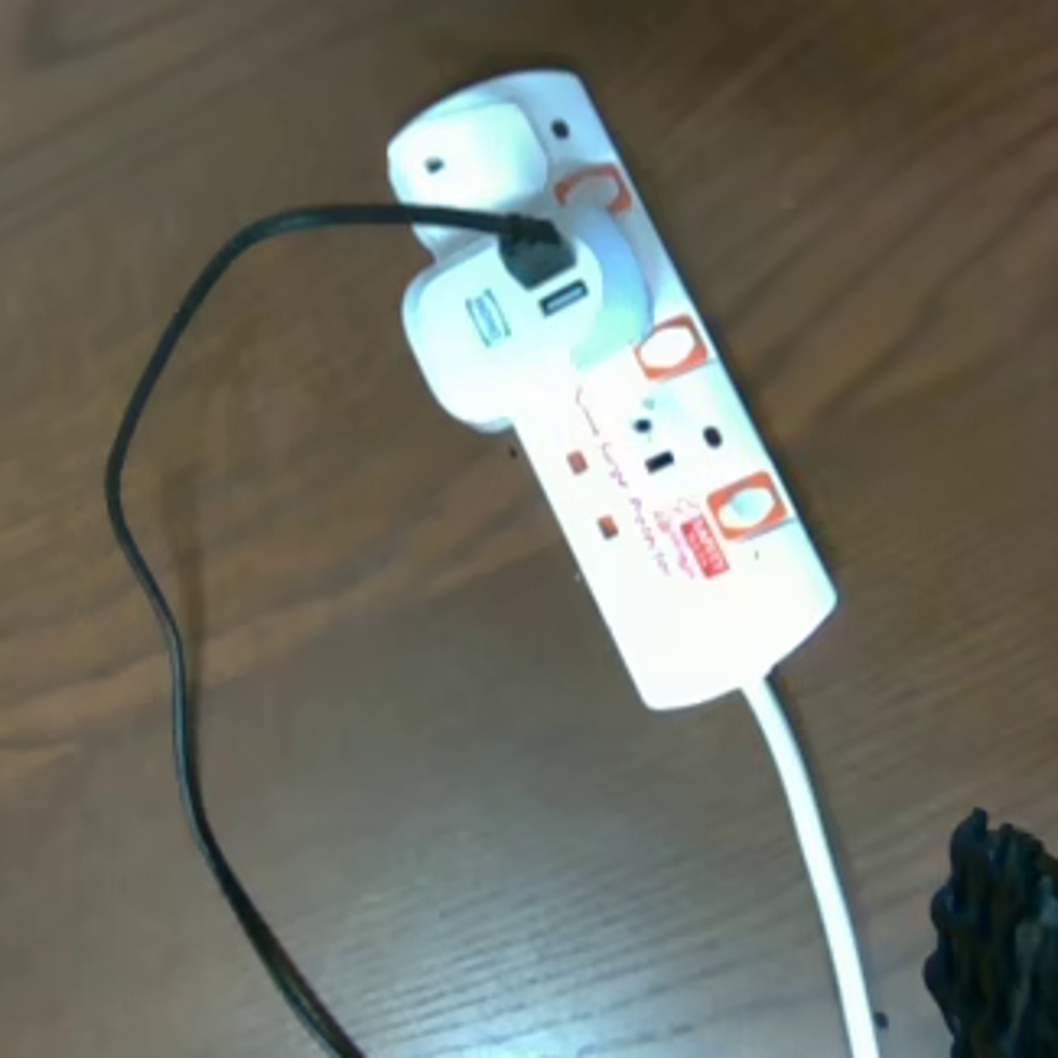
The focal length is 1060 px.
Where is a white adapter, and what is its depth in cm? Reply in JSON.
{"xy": [558, 340], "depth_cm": 29.7}
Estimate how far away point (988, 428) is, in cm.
32.1
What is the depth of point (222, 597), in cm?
38.5
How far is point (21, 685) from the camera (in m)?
0.407
